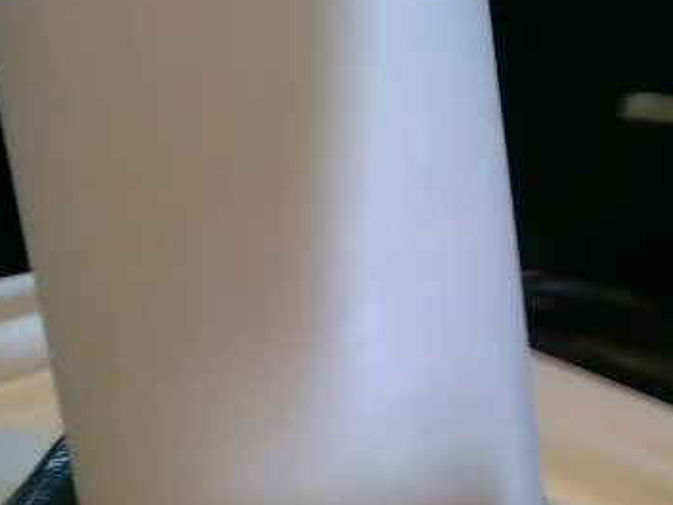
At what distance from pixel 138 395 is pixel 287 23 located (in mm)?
30

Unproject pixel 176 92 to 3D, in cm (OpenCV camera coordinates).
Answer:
(-1.1, -1.1, 5.8)

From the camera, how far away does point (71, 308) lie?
6.2cm

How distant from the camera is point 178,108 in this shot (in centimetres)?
5.8

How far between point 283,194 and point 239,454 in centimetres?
2.0

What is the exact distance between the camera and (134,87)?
5.9 centimetres

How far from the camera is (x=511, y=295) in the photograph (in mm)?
70

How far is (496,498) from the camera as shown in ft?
0.208

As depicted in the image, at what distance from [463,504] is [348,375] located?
0.049ft

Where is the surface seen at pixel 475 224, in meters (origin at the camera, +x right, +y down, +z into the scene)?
(0.012, -0.002, 0.065)

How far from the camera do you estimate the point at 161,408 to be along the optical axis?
0.059m

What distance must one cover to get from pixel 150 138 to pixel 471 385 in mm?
32

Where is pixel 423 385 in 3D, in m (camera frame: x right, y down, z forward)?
(0.007, 0.011, 0.061)

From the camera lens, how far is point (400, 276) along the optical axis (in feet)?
0.199

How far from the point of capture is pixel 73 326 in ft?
0.205

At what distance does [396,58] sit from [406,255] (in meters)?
0.015

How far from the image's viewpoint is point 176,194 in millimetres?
59
